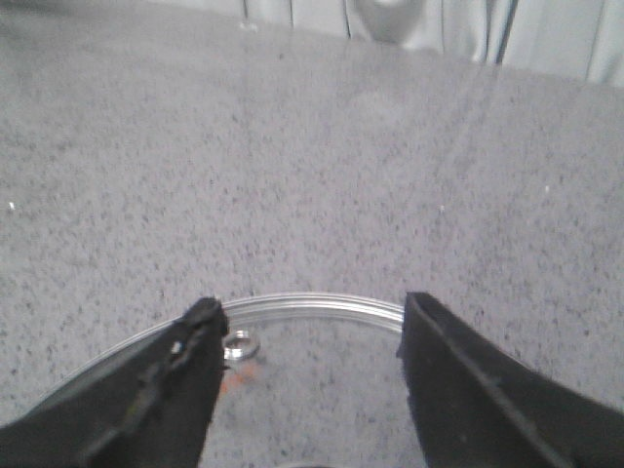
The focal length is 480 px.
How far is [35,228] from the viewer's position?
0.270 meters

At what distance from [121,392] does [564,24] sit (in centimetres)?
48.6

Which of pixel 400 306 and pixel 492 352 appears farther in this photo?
pixel 400 306

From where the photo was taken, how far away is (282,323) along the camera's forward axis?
222 millimetres

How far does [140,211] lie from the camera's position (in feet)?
0.931

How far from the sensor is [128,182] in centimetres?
30.7

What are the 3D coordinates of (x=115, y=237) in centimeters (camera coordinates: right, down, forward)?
(-10.8, 1.3, 26.6)

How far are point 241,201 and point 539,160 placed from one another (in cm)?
21.2

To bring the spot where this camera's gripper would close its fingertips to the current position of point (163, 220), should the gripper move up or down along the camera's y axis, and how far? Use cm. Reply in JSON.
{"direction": "up", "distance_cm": 2.9}

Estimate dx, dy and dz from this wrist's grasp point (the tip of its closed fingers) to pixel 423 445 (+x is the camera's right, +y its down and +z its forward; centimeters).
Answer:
(2.4, 1.5, -1.5)

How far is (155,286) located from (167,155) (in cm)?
12.5

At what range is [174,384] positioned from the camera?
77 millimetres

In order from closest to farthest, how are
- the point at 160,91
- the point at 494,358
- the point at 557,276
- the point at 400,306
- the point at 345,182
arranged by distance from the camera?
1. the point at 494,358
2. the point at 400,306
3. the point at 557,276
4. the point at 345,182
5. the point at 160,91

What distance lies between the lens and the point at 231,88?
42.5 centimetres

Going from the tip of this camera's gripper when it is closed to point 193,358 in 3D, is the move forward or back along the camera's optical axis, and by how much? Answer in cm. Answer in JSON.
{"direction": "back", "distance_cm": 2.9}

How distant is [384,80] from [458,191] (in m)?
0.178

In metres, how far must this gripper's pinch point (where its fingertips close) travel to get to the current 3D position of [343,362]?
0.096

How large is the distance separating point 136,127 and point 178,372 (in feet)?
1.044

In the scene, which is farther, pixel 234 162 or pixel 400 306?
pixel 234 162

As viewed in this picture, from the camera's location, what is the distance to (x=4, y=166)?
0.317 metres

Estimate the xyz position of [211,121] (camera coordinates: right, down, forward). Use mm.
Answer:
(-79, -73, 375)

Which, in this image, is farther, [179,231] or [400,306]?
[179,231]

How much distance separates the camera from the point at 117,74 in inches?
17.30

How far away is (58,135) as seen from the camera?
0.351 meters

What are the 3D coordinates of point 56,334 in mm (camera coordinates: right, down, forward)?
(-113, 53, 214)

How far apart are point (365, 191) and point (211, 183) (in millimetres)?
99

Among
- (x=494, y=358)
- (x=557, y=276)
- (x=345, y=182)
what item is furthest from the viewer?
(x=345, y=182)
